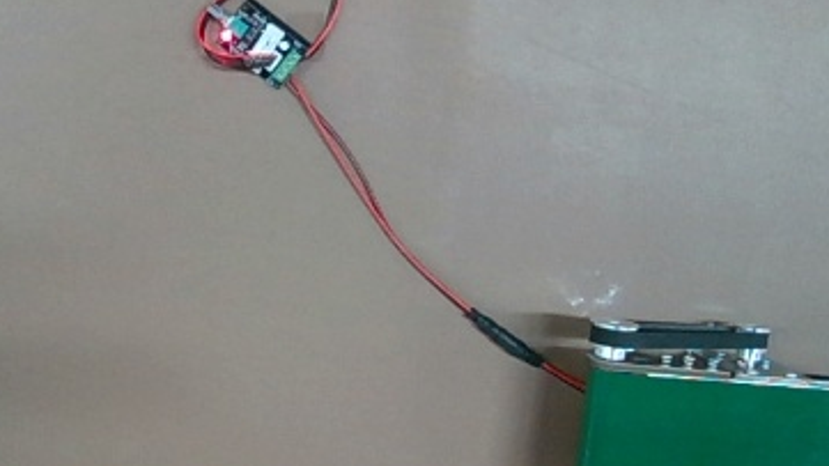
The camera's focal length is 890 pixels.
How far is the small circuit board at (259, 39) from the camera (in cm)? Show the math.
Physical span ≈ 4.9 cm
Edge pixels: (230, 17), (294, 66)
Span in the image = √((294 − 230)² + (66 − 17)²) = 81 px
Depth = focal length × physical span ÷ span in the image = 890 × 4.9 ÷ 81 = 53.8 cm
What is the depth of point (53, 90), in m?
0.560
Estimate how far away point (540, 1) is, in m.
0.557
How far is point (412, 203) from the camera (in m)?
0.575
